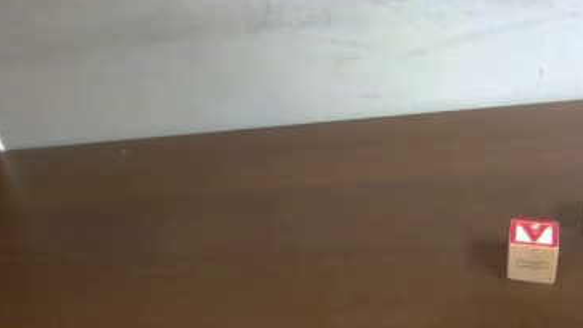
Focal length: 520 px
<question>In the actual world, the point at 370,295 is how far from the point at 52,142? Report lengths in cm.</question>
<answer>55.7</answer>
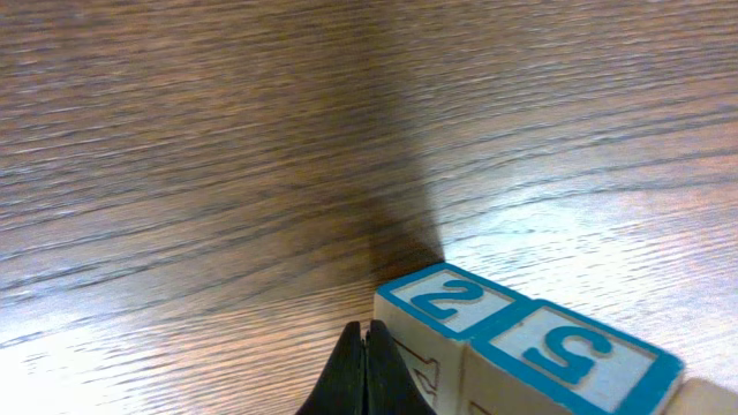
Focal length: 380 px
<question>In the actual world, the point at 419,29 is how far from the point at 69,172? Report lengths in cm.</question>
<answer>9.0</answer>
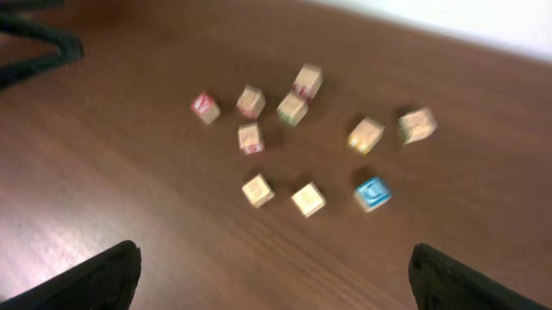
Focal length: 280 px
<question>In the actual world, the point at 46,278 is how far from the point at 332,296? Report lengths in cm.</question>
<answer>43.5</answer>
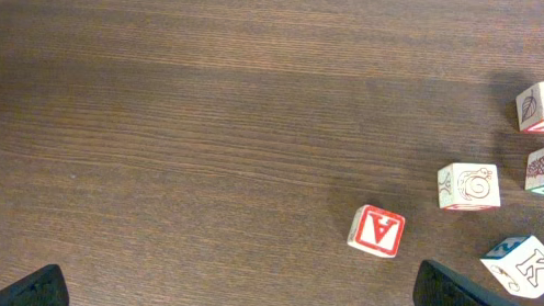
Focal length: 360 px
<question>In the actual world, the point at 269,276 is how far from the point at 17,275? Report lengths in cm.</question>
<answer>22.0</answer>
